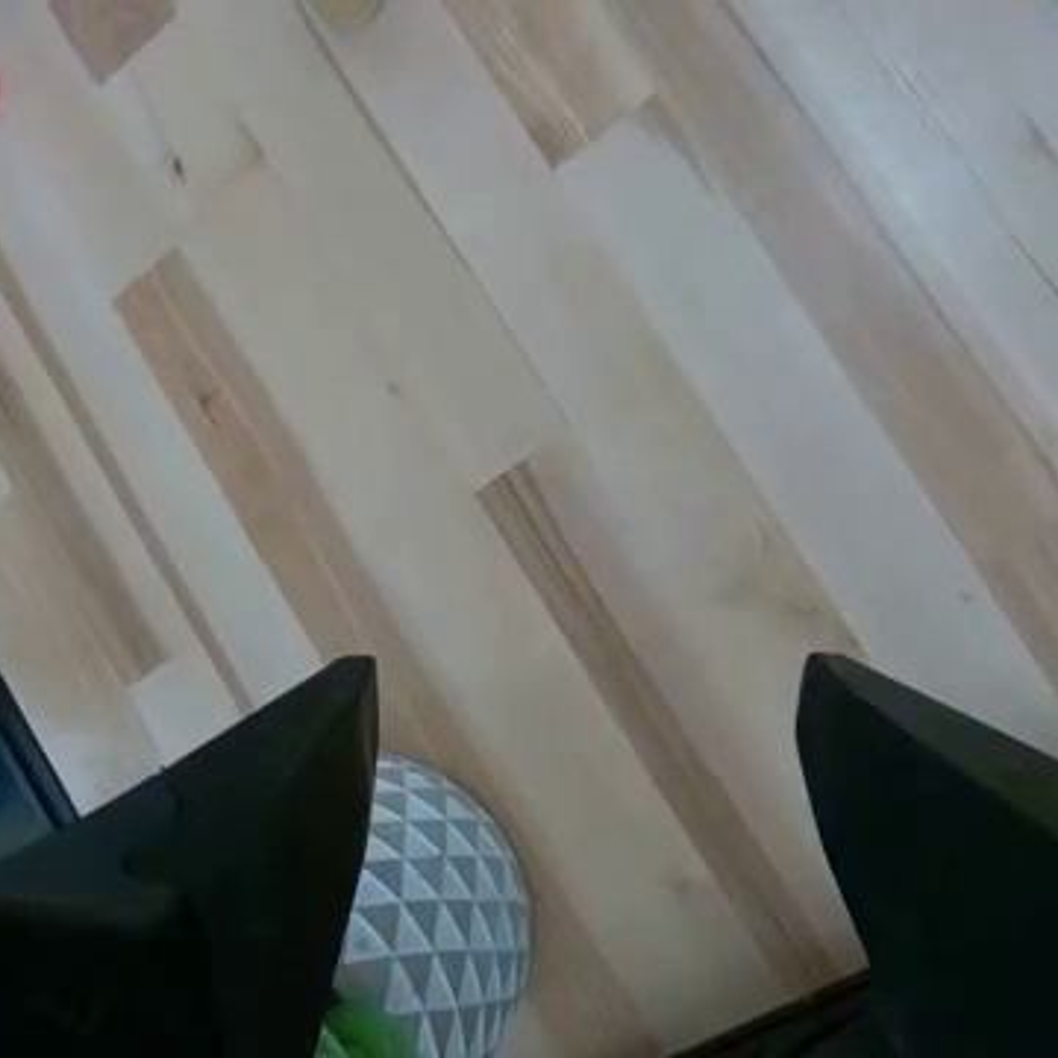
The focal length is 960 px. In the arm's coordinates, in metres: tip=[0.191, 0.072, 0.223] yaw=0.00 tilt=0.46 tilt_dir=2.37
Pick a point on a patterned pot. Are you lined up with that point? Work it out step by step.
Patterned pot: pixel (439, 941)
Where the gripper would land: (763, 564)
Gap right in the picture ≈ -0.083 m
Gap up in the picture ≈ -0.109 m
Picture right, in the arm's axes = (cos(yaw), sin(yaw)) = (cos(0.00), sin(0.00)) = (1.000, 0.000)
Picture up, in the arm's axes = (-sin(yaw), cos(yaw)) = (0.000, 1.000)
Move = gap right * picture right + gap up * picture up = -0.083 * (1.000, 0.000) + (-0.109) * (0.000, 1.000) = (-0.083, -0.109) m
Target = tip + move = (0.191, 0.072) + (-0.083, -0.109) = (0.108, -0.037) m
Length of the move = sqrt((-0.083)^2 + (-0.109)^2) = 0.137 m
Lined up (within 0.02 m)? 0.137 >= 0.02, so no
